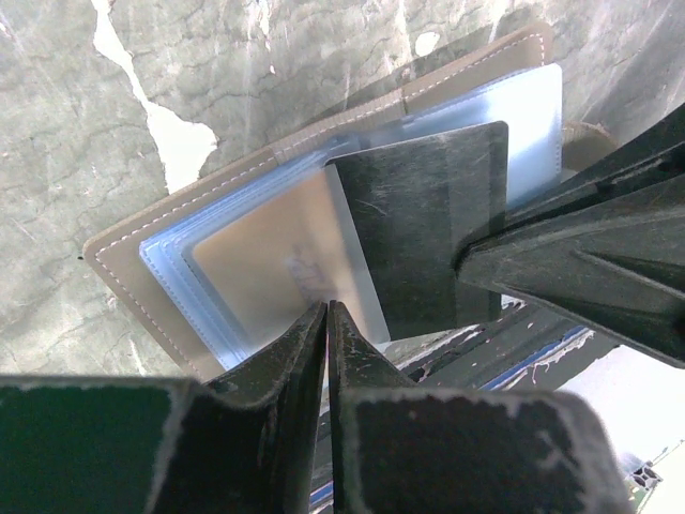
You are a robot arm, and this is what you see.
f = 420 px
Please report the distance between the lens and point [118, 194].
The depth of point [118, 194] is 110 mm.

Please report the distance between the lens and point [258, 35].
The depth of point [258, 35] is 108 mm.

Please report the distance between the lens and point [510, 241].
The depth of point [510, 241] is 133 mm.

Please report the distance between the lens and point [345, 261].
The depth of point [345, 261] is 143 mm.

